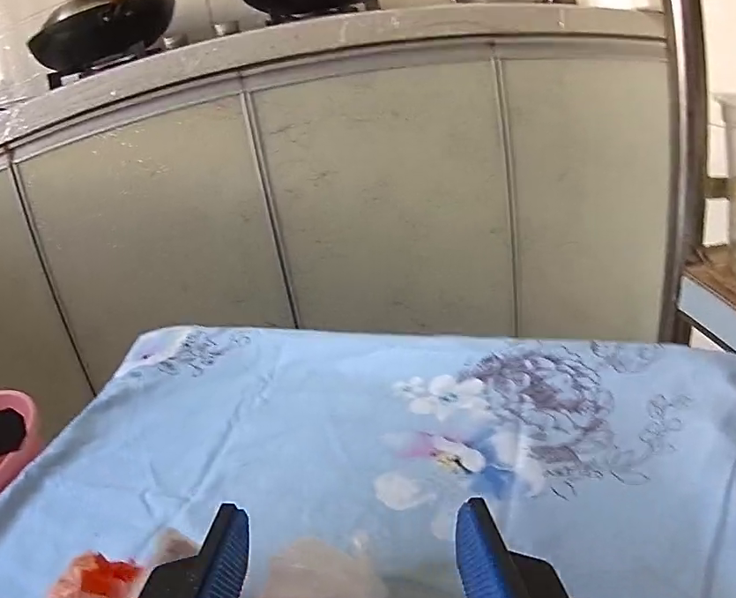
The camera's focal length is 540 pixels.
Question: Could you tell me how far apart pixel (117, 181) and pixel (60, 128) really are? Use cm. Roughly is fine.
Answer: 13 centimetres

Question: Is pixel (117, 181) nearer to the camera than pixel (308, 510), or the other way round?
Answer: Pixel (308, 510)

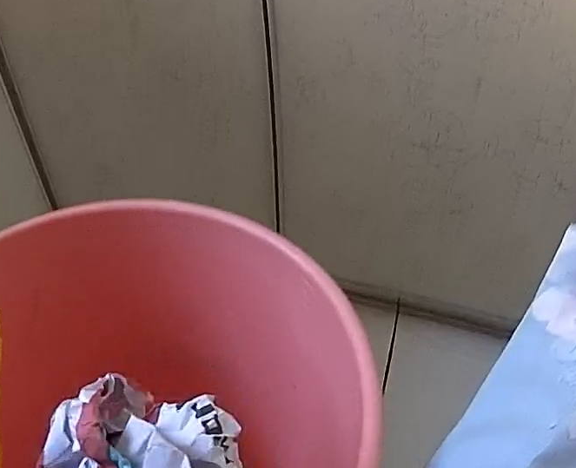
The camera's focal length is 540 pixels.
Question: Could you tell me how far apart pixel (356, 115) and pixel (532, 378) really are? Use cm. Roughly is fine.
Answer: 47 centimetres

Question: Is pixel (462, 359) nearer to the camera than pixel (532, 378), or the other way round?
Answer: Pixel (532, 378)

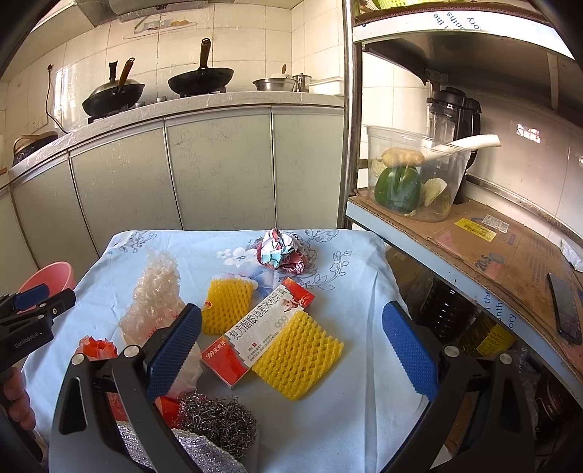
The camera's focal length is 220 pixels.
Question: Could you tell me how far apart pixel (276, 95) and pixel (183, 381) really are? Use cm. Roughly is fine.
Answer: 87 centimetres

Question: Is pixel (234, 96) nearer to the camera than pixel (256, 136), or the other way round?
Answer: Pixel (234, 96)

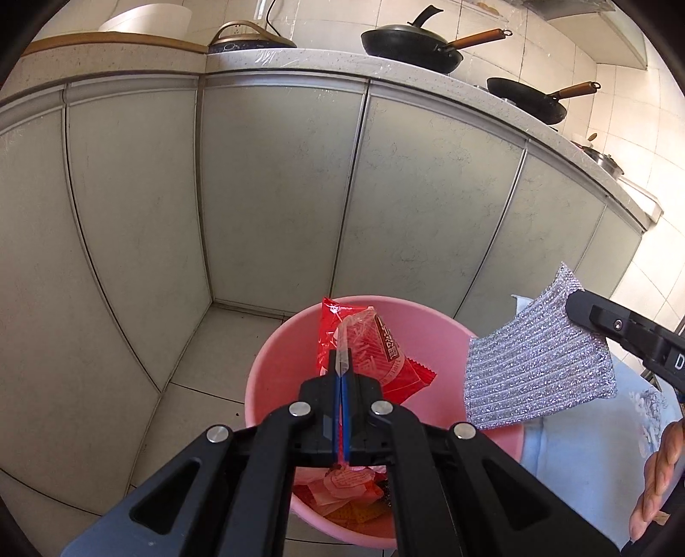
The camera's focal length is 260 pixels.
Question: Could you tell me how far apart pixel (153, 121) and pixel (201, 410) really are? Use cm. Roughly is fine.
Answer: 65 centimetres

Question: Is pixel (153, 121) nearer to the camera than pixel (391, 247), or the other way round?
Answer: Pixel (153, 121)

